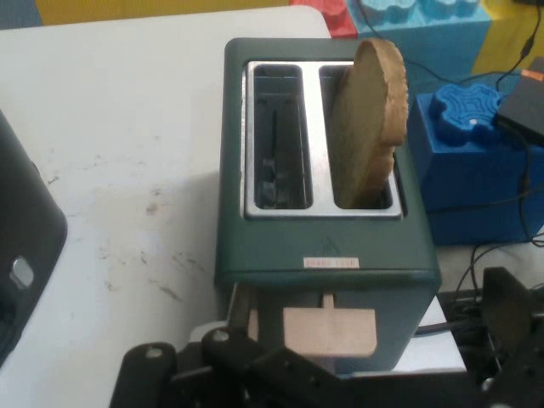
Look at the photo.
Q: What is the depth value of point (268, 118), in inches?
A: 16.4 inches.
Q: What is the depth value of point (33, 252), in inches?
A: 16.2 inches.
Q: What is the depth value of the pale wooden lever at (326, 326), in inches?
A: 10.6 inches.
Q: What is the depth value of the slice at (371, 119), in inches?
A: 12.3 inches.
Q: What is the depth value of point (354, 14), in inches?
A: 43.1 inches.
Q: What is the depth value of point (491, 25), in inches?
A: 44.8 inches.
